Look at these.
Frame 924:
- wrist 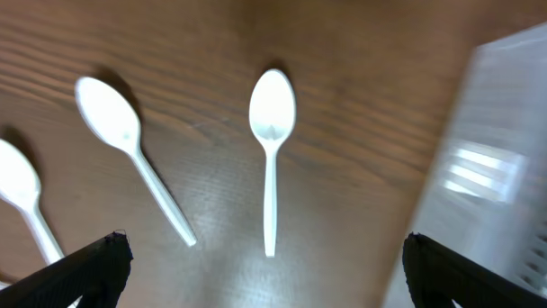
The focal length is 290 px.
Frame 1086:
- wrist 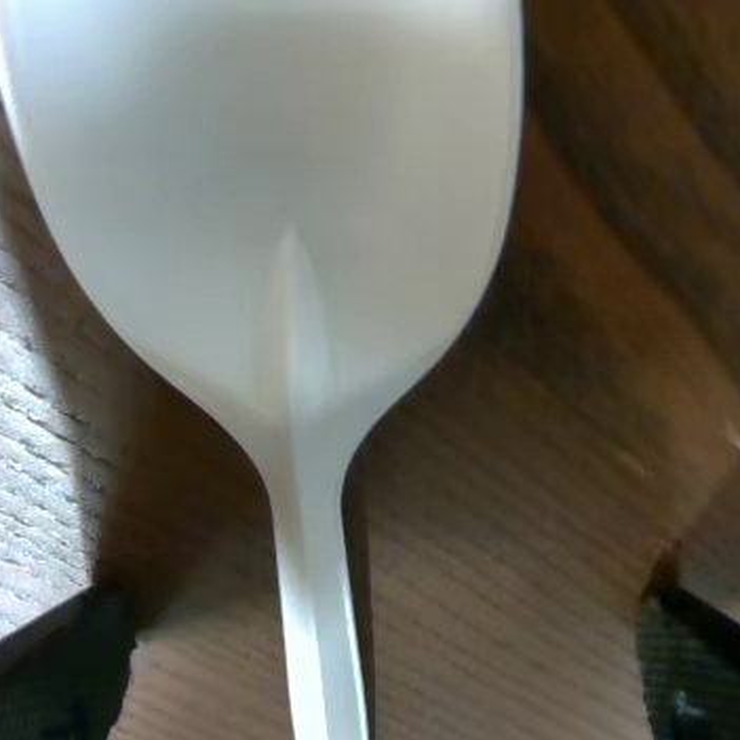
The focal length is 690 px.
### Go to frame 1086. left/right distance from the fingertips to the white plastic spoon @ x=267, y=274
9 mm left

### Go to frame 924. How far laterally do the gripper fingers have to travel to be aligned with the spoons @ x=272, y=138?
8 mm right

